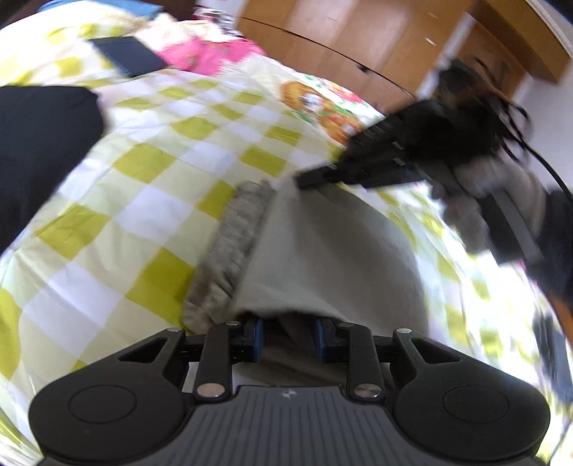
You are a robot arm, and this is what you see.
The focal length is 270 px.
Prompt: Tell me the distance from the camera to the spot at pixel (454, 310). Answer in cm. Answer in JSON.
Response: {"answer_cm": 32.2}

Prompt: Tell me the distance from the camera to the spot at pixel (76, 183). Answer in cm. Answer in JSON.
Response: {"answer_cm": 19.8}

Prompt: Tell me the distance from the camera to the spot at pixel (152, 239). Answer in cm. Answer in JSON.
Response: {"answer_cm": 19.5}

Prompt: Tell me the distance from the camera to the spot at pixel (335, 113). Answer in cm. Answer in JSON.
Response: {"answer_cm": 68.7}

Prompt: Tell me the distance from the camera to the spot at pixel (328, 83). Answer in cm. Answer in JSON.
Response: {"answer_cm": 97.3}

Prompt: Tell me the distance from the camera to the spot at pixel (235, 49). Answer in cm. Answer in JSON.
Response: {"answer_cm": 85.1}

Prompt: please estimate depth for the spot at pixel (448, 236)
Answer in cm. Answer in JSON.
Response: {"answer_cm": 47.6}

